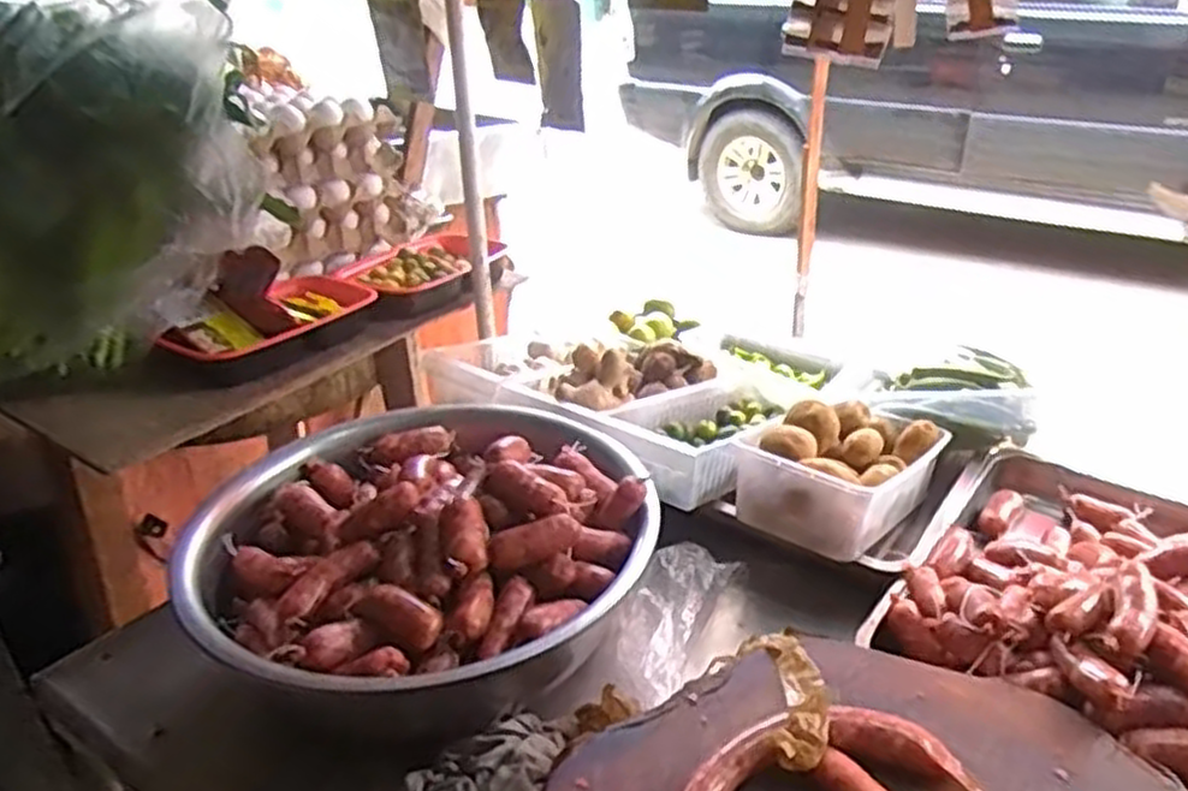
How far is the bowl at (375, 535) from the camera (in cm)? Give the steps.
Endpoints: (169, 562), (649, 562)
True size ≈ 40.2 cm
Size in the image = 649 − 169 = 480 px
Focal length ≈ 870 px
Distance = focal length × true size / size in the image = 870 × 40.2 / 480 = 72.9 cm
